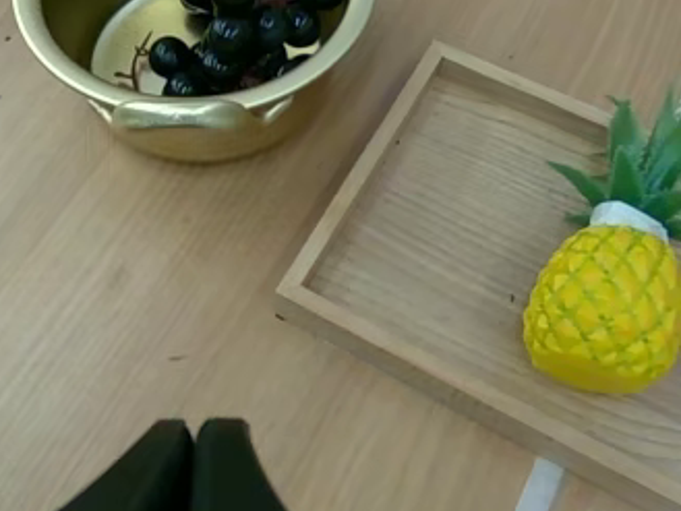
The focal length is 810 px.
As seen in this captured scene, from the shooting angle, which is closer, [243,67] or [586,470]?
[586,470]

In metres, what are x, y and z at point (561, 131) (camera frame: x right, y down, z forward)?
(0.109, -0.062, 0.404)

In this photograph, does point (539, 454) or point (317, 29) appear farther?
point (317, 29)

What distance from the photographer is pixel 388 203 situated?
382 mm

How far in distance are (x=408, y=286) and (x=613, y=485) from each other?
0.116 m

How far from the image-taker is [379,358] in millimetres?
347

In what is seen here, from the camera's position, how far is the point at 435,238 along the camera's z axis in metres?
0.374

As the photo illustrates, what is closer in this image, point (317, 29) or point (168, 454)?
point (168, 454)

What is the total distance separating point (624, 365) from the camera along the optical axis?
300 mm

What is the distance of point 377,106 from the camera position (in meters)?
0.417

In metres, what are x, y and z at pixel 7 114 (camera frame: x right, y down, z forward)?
(-0.173, -0.073, 0.404)

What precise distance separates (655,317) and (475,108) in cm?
15.2

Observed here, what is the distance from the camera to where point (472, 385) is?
1.082 feet

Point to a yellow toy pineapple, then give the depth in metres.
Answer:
(613, 301), 0.301 metres

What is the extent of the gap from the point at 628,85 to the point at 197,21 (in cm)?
23.2

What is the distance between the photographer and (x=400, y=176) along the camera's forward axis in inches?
15.30

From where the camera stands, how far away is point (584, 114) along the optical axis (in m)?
0.391

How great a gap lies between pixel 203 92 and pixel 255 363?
12.9cm
